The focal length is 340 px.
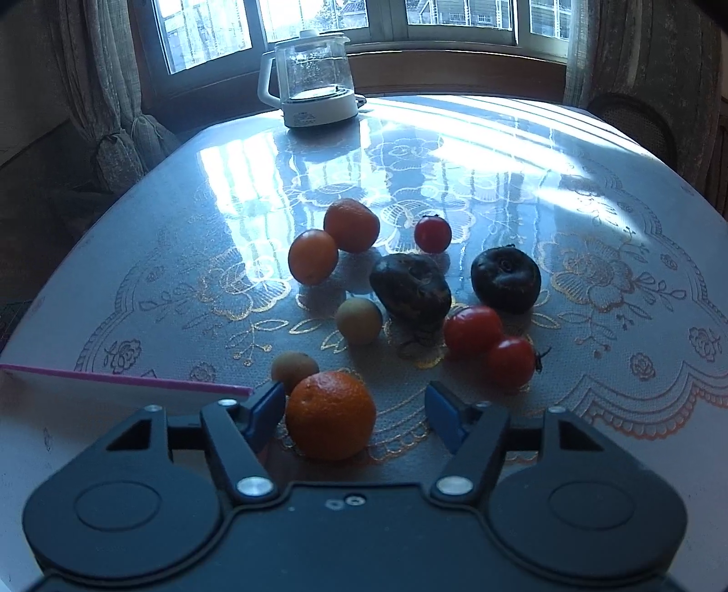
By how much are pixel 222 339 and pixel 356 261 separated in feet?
0.363

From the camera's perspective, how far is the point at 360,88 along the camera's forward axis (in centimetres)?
95.6

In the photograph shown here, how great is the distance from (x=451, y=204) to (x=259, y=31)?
1140mm

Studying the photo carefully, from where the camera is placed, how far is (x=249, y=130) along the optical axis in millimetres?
581

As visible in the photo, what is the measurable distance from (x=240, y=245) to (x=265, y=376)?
14.6 centimetres

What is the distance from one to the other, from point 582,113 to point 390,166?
1.939 feet

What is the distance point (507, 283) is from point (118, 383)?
231mm

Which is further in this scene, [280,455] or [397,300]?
[397,300]

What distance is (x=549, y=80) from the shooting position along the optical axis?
806mm

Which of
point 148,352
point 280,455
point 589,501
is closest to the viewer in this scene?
point 589,501

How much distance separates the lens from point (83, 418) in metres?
0.167

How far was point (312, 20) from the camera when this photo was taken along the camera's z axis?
873 millimetres

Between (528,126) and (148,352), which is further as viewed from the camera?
(528,126)

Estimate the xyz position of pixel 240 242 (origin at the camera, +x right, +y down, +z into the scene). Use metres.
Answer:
(-0.106, -0.062, 0.290)

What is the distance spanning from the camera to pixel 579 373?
0.159 m

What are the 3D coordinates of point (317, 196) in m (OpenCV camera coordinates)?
(-0.041, -0.116, 0.329)

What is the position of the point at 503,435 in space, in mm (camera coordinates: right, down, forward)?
(37, 31, 76)

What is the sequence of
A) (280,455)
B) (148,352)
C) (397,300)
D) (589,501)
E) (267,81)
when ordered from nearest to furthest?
(589,501) → (280,455) → (397,300) → (148,352) → (267,81)

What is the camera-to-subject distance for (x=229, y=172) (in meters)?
0.424

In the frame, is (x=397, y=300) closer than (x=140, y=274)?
Yes

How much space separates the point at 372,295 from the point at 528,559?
192mm

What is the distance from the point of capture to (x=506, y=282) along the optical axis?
7.21 inches

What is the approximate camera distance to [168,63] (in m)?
0.908
